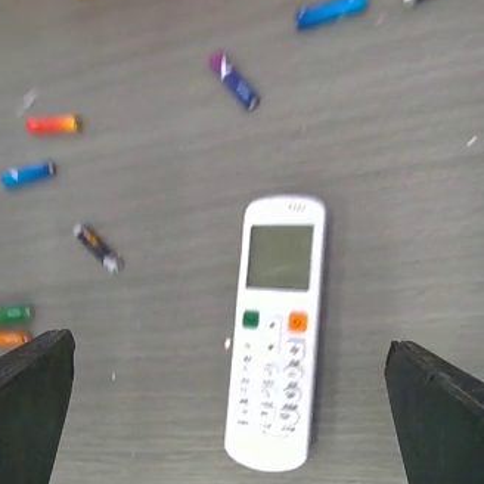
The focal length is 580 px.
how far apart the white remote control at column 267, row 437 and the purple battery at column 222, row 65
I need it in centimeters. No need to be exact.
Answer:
About 22 centimeters
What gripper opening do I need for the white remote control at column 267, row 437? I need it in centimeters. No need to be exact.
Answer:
About 4 centimeters
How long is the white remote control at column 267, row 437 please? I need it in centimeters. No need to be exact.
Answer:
About 15 centimeters
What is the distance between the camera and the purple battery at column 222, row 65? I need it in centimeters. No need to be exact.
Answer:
About 35 centimeters
